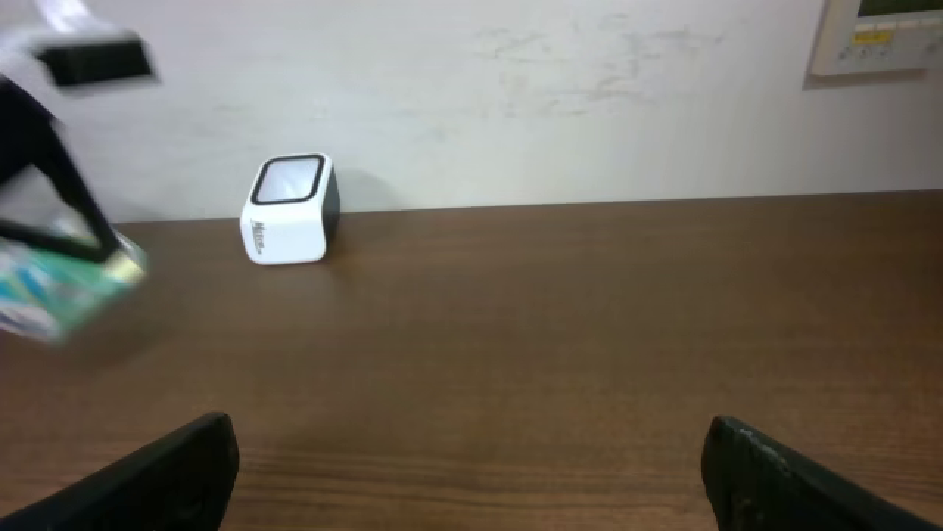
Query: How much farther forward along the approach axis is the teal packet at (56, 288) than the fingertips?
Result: Something like 6.2 inches.
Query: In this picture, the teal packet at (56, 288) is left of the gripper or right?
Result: Left.
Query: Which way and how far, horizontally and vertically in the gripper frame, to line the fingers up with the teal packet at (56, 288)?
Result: It's 9.0 inches left and 2.0 inches down in the gripper's frame.
